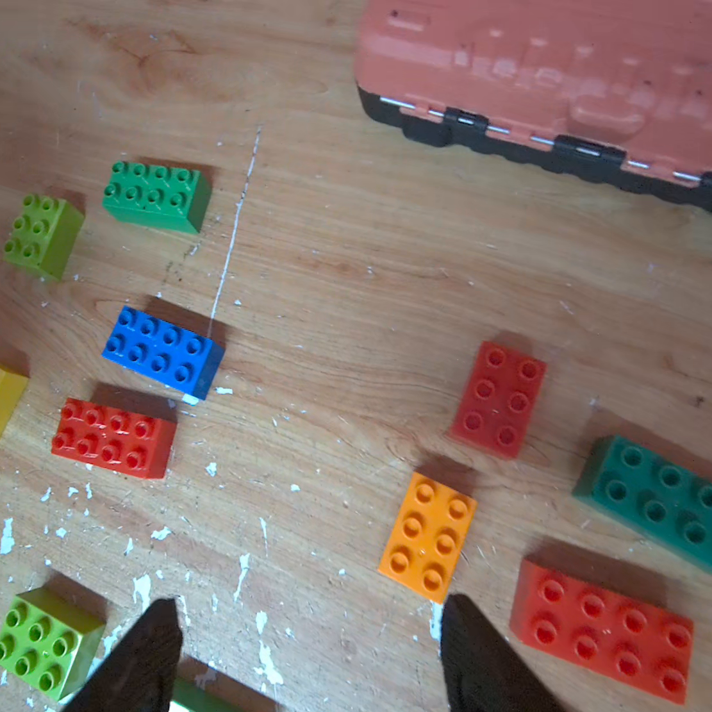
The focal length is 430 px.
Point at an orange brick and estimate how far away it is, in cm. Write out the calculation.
Position in the image: (438, 511)
Endpoints: (394, 525), (460, 550)
Size in the image = √((460 - 394)² + (550 - 525)²) = 71 px
Real size ≈ 3.1 cm
Distance = focal length × real size / size in the image = 430 × 3.1 / 71 = 18.8 cm
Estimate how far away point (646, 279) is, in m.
0.229
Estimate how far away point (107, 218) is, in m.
0.303
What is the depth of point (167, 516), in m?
0.250
